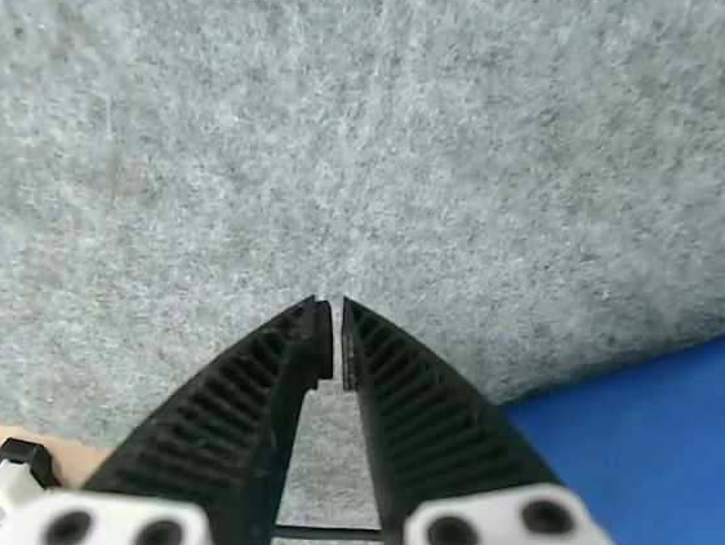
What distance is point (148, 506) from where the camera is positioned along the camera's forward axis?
0.078m

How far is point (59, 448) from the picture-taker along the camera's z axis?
8.75 inches

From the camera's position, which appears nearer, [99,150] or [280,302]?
[99,150]

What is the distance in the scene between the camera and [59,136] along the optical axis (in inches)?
6.38

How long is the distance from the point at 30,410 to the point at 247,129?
0.135m

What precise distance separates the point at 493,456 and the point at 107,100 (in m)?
0.134

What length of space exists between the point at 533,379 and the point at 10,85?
181 mm

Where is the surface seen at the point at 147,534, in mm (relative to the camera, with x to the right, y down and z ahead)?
(-27, 33, 75)

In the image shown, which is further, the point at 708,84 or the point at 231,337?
the point at 231,337

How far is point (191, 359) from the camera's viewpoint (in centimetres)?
19.8

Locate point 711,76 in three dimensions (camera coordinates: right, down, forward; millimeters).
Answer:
(89, -50, 151)

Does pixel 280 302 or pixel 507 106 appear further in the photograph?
pixel 280 302

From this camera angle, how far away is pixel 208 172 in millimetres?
166

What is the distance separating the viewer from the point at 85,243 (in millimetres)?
178

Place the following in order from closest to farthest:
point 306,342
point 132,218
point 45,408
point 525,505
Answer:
point 525,505 < point 306,342 < point 132,218 < point 45,408

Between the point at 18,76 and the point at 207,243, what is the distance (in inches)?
2.64

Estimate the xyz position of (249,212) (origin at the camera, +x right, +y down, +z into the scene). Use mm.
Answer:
(-34, -18, 172)

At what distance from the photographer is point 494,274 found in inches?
7.12

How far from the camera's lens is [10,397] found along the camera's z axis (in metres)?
0.208

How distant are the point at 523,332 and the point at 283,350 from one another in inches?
3.91

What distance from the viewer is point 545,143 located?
16.1 centimetres

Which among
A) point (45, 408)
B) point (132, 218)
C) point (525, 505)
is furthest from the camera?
point (45, 408)

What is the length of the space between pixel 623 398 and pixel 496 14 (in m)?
0.121
